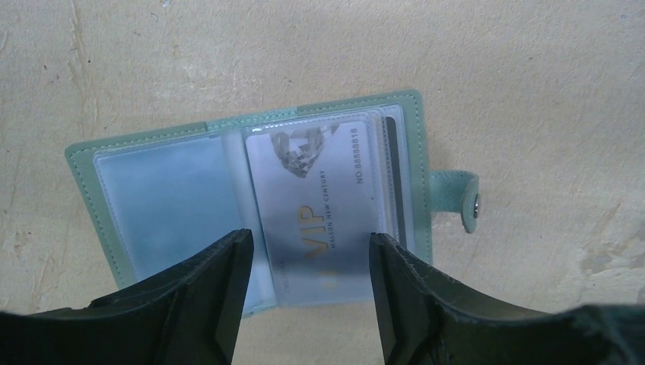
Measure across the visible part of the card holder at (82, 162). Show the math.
True size ≈ 18.3 cm
Opposite edges: (99, 239), (478, 180)
Apparent size = √((478 - 99)² + (239 - 180)²) = 384 px
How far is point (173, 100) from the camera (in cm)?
15.7
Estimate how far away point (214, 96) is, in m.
0.156
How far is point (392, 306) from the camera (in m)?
0.104
